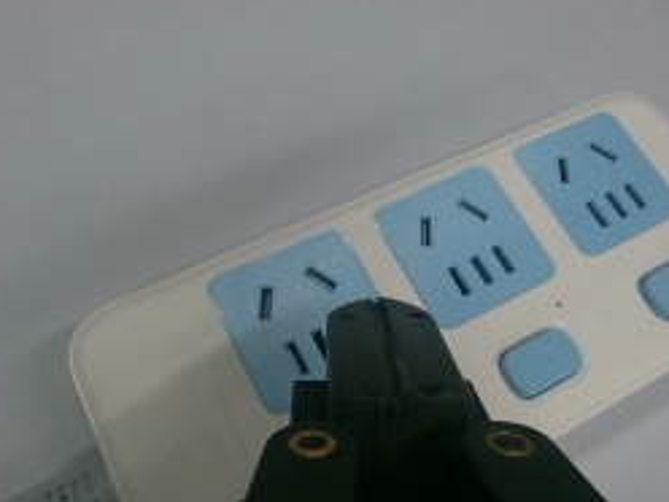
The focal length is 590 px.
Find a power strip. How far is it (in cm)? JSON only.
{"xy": [570, 241], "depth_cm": 14.2}
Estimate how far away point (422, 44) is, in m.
0.199
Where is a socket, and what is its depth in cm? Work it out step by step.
Position in the image: (465, 246)
Opposite edges: (429, 186), (500, 304)
Size in the image = √((500 - 429)² + (304 - 186)²) = 138 px
True size ≈ 3.4 cm
Depth = focal length · true size / size in the image = 590 · 3.4 / 138 = 14.5 cm
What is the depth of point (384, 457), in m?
0.079
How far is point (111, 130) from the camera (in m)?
0.178
